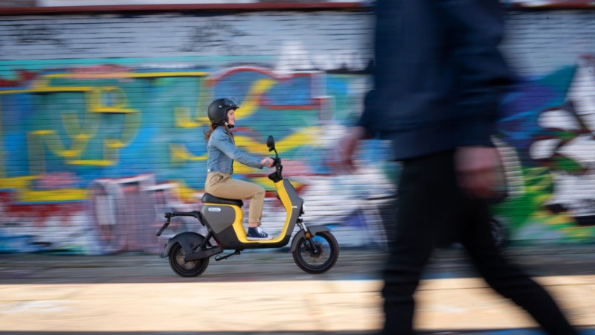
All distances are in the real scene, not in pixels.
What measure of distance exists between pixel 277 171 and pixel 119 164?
2.86m

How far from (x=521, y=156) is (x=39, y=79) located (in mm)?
6396

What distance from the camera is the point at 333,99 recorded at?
29.6 feet

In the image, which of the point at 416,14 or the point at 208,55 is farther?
the point at 208,55

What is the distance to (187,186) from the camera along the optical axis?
902 cm

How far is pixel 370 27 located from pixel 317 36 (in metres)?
6.22

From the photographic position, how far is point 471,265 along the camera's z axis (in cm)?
277

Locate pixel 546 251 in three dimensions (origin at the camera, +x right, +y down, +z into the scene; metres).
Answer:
(3.14, 1.06, 8.69)

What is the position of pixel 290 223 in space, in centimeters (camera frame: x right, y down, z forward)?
(-7, 57, 704)

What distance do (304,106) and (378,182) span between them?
138 centimetres

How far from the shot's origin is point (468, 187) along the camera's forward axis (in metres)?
2.29

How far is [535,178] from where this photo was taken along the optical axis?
30.0 ft

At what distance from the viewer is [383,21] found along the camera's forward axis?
2.58 meters

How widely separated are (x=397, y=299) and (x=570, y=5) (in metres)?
7.76

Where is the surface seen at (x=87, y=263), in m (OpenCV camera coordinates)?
(-2.59, 1.19, 8.47)

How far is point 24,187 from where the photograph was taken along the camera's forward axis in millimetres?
8977

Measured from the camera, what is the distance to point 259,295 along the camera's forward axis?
228 inches

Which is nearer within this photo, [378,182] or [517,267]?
[517,267]

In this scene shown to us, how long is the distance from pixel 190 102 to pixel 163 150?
0.72m

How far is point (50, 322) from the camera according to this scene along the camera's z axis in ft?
16.0
